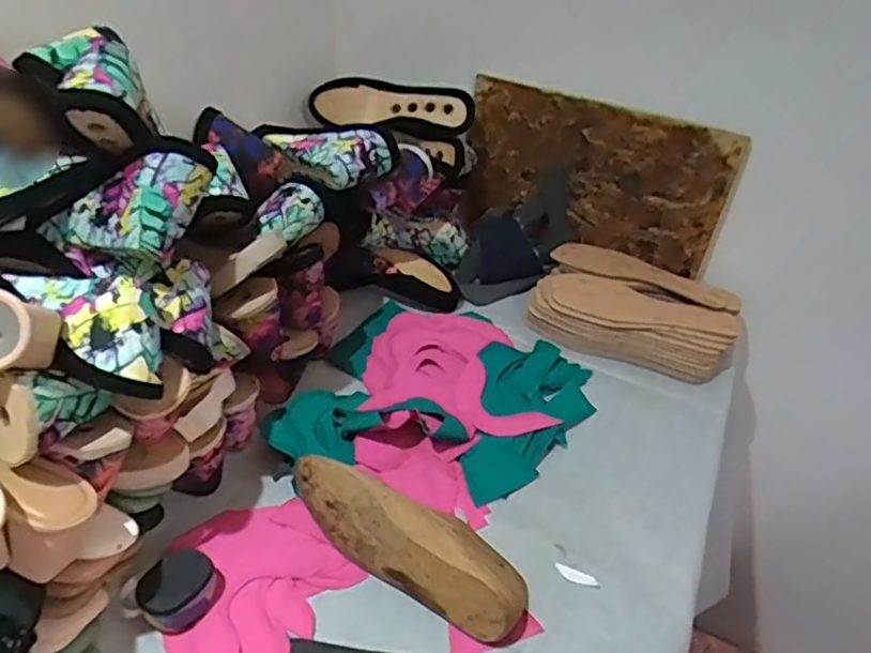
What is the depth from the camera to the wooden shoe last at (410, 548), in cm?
60.3
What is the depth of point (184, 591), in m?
0.541
